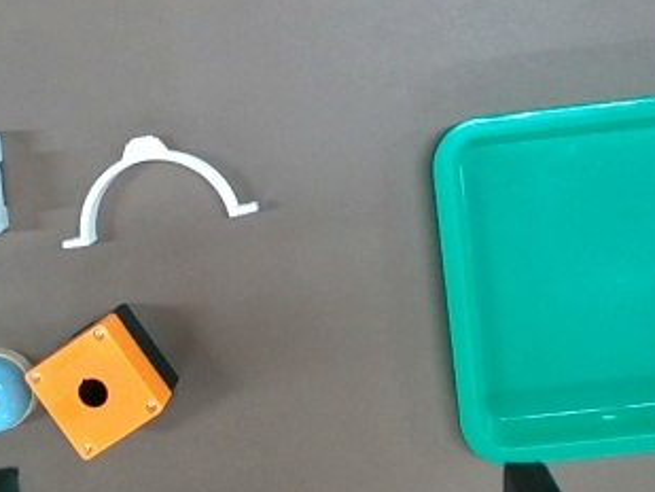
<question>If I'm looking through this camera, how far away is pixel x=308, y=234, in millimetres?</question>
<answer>~635 mm.</answer>
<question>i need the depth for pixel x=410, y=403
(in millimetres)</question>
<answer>~657 mm.</answer>
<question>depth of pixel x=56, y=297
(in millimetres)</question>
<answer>~651 mm.</answer>
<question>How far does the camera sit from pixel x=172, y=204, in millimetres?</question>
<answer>~634 mm.</answer>
